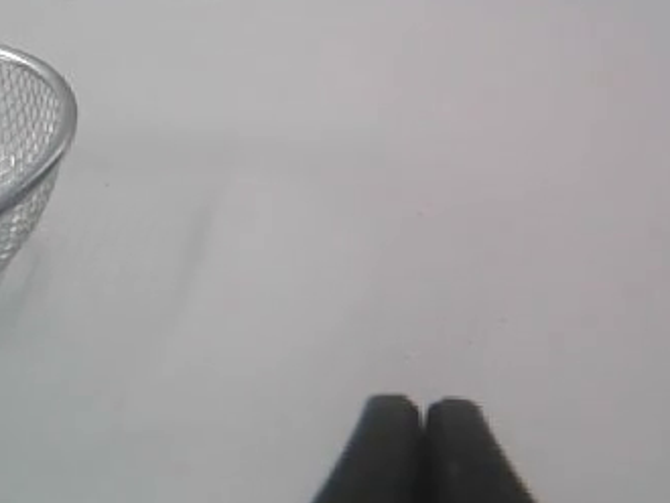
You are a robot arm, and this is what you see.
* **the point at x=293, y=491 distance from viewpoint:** 33.0 centimeters.
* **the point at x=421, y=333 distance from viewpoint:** 38.5 centimeters.
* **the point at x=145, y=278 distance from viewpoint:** 42.6 centimeters.
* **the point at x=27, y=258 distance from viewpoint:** 44.3 centimeters.
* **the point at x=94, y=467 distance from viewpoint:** 34.5 centimeters.
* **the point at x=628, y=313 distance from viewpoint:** 38.4 centimeters.
